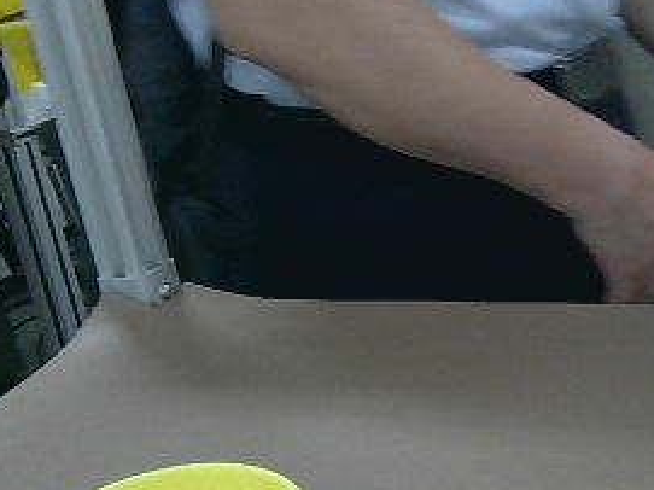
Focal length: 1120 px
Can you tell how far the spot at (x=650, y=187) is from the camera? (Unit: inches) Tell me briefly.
From the lens, the spot at (x=650, y=187) is about 23.7 in away.
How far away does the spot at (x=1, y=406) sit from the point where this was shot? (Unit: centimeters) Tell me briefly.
Looking through the camera, the spot at (x=1, y=406) is about 66.5 cm away.
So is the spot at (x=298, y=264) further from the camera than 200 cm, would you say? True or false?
False.
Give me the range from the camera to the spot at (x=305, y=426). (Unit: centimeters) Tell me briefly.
The spot at (x=305, y=426) is at a depth of 56.0 cm.
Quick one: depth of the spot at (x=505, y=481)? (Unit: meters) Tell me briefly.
The spot at (x=505, y=481) is at a depth of 0.478 m.
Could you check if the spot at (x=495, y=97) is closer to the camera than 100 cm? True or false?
True.
